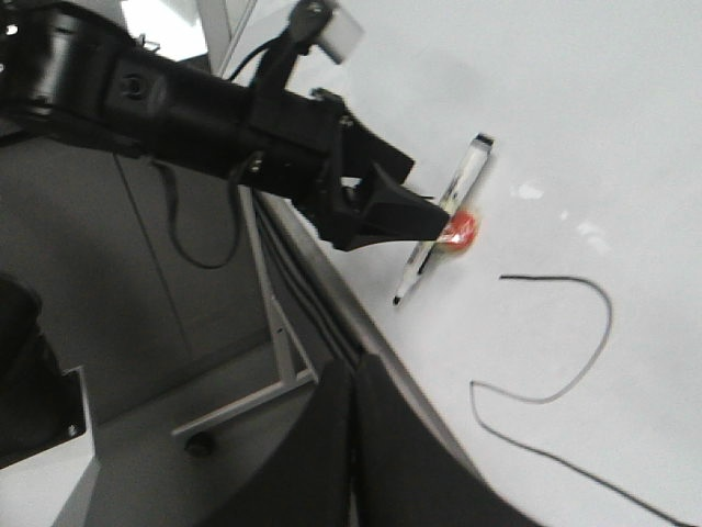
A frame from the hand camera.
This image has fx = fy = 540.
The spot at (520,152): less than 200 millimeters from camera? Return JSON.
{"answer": false}

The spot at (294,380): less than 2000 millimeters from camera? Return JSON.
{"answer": true}

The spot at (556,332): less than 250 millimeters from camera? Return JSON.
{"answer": false}

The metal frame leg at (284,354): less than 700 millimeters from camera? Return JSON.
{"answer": false}

